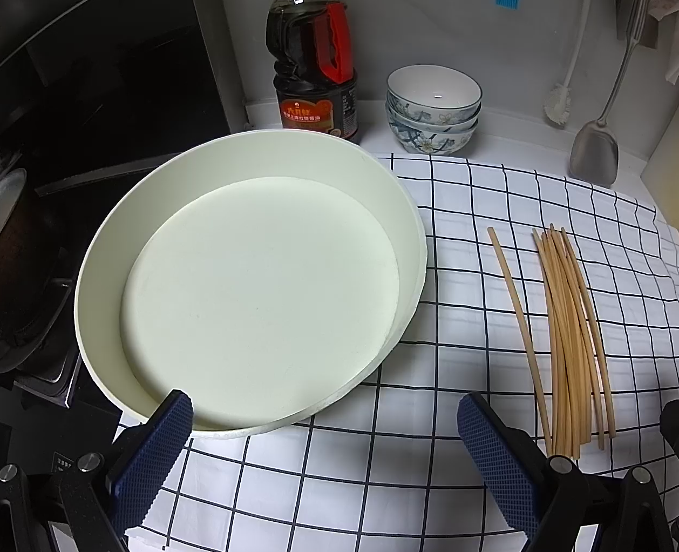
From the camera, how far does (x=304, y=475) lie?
0.211 meters

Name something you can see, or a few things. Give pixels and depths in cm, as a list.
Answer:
- basin (98, 263): 25.0 cm
- stove (45, 361): 25.7 cm
- chopsticks (568, 338): 26.0 cm

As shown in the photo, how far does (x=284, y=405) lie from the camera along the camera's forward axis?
0.221 metres

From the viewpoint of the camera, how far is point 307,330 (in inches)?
10.03

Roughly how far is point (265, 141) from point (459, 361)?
28.4 cm

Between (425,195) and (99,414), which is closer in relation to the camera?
(99,414)

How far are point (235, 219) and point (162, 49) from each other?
250 millimetres

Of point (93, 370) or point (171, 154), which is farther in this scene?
point (171, 154)

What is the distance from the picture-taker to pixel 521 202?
352 millimetres

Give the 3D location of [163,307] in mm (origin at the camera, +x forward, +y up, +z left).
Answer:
(271, -26, 160)

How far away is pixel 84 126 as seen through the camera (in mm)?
375

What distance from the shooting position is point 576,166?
1.209 feet

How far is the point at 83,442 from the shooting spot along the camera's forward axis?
8.37 inches

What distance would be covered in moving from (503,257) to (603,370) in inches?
6.29

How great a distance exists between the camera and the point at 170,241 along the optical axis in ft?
1.026

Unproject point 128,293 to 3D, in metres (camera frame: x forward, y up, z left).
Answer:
(0.279, -0.014, 0.207)

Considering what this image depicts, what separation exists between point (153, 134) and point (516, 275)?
1.671 ft

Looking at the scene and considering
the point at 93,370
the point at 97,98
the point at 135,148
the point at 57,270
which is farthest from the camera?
the point at 135,148
